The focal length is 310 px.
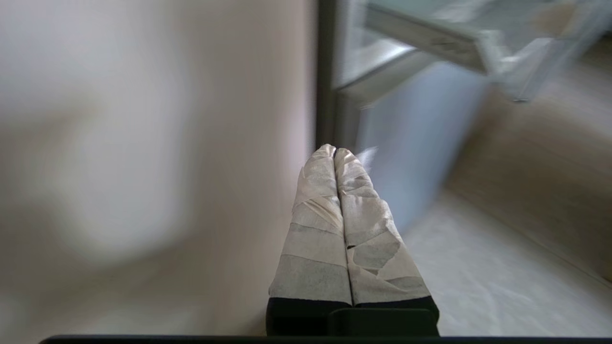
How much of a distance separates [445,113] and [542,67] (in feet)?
1.374

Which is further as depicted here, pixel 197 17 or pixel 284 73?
pixel 284 73

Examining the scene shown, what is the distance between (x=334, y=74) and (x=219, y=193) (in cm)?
23.2

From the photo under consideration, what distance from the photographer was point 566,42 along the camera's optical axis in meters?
0.302

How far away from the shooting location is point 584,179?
1.358 meters

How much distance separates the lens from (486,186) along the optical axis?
1.339 meters

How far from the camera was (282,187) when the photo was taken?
521 millimetres

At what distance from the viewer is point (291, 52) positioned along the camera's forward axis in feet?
1.259

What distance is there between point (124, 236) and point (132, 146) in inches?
4.13

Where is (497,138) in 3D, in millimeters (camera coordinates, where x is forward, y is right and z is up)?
(1526, 945, 186)

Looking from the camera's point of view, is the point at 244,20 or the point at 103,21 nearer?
the point at 103,21

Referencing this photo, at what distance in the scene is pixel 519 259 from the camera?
111.9 cm

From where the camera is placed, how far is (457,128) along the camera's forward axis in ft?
2.951

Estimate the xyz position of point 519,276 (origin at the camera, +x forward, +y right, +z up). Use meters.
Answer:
(1.079, 0.744, -0.352)

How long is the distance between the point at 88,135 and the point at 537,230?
145.3cm

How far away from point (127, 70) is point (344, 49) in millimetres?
280

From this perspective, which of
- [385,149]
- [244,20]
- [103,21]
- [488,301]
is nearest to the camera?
[103,21]

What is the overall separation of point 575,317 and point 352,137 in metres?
1.078

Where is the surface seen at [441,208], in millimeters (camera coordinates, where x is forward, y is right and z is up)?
(1266, 549, -129)

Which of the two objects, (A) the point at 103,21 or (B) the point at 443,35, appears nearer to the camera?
(A) the point at 103,21

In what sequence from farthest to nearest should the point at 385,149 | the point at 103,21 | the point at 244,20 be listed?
the point at 385,149 → the point at 244,20 → the point at 103,21

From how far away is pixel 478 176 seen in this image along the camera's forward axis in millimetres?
1371

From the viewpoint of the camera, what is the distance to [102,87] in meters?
0.239
